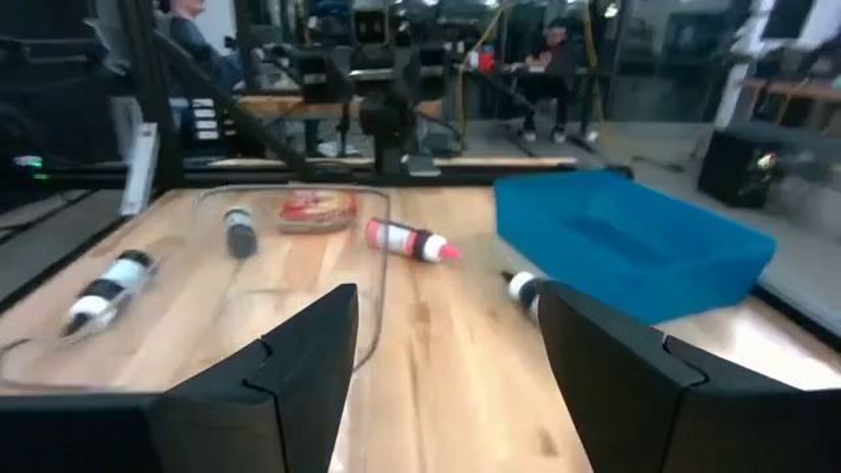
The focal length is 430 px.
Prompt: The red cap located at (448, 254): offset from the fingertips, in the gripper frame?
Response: 2.2 centimeters to the right, 13.3 centimeters down, 34.0 centimeters forward

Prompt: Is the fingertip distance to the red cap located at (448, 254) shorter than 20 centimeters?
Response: no

